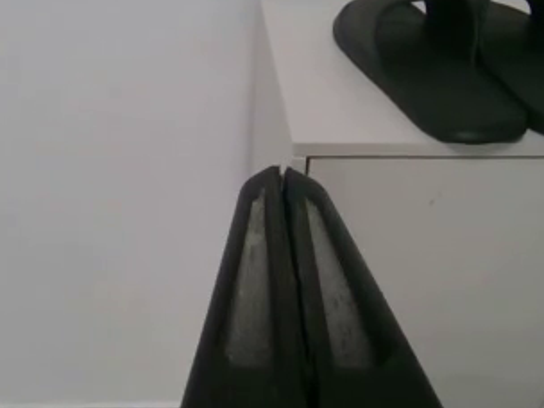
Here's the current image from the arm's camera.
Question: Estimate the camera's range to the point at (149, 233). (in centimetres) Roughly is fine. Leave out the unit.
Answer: 65

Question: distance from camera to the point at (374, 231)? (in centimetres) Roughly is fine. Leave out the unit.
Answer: 35

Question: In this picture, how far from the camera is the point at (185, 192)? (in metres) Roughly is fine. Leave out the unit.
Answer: 0.62

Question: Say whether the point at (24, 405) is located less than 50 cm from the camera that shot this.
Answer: no

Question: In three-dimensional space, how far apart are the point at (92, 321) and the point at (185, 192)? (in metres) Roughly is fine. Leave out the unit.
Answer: 0.23

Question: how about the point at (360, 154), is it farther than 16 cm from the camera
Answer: yes

